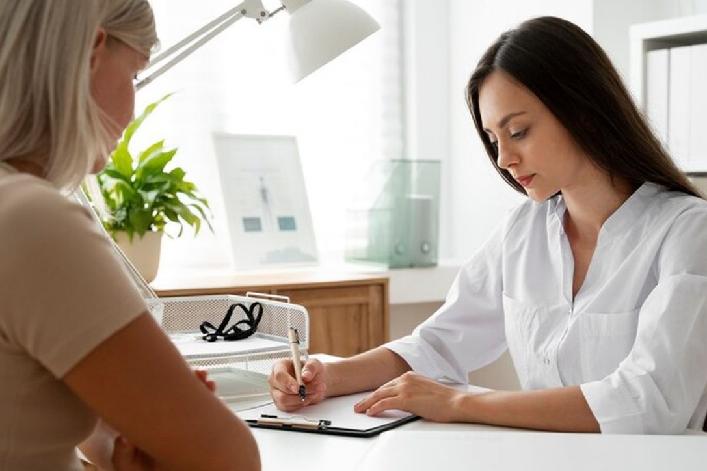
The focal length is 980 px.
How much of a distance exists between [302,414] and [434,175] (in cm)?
204

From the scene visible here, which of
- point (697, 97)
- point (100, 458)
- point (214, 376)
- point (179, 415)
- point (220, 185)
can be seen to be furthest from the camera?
point (220, 185)

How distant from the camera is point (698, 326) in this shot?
1405 mm

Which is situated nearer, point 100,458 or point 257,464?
point 257,464

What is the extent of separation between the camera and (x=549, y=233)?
179 centimetres

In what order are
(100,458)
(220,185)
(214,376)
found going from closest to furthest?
(100,458) → (214,376) → (220,185)

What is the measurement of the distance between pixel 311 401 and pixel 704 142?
1.67m

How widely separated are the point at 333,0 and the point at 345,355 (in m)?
1.54

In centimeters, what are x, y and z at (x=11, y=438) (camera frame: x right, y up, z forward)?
(-31, -18, 88)

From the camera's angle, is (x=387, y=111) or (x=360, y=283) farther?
(x=387, y=111)

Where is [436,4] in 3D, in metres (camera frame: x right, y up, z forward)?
(0.31, 0.87, 3.69)

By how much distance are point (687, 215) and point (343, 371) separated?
24.0 inches

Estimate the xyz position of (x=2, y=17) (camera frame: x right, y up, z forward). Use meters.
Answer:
(-0.32, 0.20, 0.91)

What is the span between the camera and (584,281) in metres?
1.67

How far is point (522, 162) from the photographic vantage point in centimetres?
170

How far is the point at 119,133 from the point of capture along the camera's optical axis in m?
1.03

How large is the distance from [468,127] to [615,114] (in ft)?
6.59

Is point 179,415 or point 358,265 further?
point 358,265

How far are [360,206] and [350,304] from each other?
20.2 inches

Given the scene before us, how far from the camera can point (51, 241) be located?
0.82 metres

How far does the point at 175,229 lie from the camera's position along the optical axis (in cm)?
334

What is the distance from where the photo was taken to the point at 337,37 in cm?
166

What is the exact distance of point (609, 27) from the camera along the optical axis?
123 inches
